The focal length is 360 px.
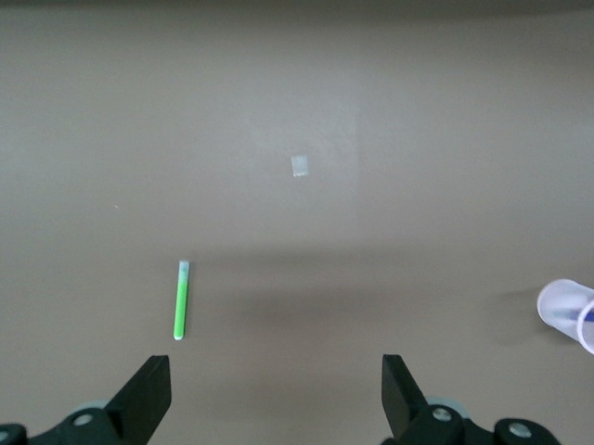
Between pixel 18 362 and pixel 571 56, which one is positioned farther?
pixel 18 362

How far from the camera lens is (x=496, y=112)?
0.557m

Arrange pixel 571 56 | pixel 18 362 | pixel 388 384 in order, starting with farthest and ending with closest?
pixel 18 362 → pixel 571 56 → pixel 388 384

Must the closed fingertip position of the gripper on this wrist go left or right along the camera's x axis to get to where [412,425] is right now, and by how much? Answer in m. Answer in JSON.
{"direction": "right", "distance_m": 0.043}

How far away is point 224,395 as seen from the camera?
614 millimetres

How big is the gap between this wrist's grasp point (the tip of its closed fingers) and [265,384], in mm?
494

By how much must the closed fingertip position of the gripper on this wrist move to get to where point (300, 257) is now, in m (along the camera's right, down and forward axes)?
(0.011, -0.012, 0.422)

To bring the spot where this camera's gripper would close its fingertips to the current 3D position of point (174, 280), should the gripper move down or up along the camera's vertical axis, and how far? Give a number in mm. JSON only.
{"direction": "down", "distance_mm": 27}

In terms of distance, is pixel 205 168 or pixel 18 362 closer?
pixel 205 168

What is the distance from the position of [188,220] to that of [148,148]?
13.0 centimetres

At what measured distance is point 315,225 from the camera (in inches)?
22.86

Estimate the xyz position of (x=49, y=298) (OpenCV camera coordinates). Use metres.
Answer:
(-0.422, 0.121, 0.601)

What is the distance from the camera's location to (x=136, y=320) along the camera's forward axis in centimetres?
60.3

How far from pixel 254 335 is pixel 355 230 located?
0.241 meters

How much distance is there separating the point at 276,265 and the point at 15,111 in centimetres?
48.4

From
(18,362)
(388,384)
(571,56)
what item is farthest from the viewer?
(18,362)

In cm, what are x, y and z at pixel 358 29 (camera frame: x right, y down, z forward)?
(9.0, -30.3, 54.7)

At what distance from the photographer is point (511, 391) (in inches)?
23.77

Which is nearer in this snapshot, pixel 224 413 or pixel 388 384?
pixel 388 384

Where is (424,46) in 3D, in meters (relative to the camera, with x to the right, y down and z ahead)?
(0.192, -0.276, 0.548)

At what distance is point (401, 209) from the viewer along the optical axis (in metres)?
0.575

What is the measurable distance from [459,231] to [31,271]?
0.711m

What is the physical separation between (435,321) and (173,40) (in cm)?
61.5

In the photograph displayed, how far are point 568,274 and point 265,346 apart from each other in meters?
0.511

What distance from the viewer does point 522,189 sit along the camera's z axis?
569 mm

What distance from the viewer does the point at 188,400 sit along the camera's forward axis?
2.021 feet

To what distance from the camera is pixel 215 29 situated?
21.69 inches
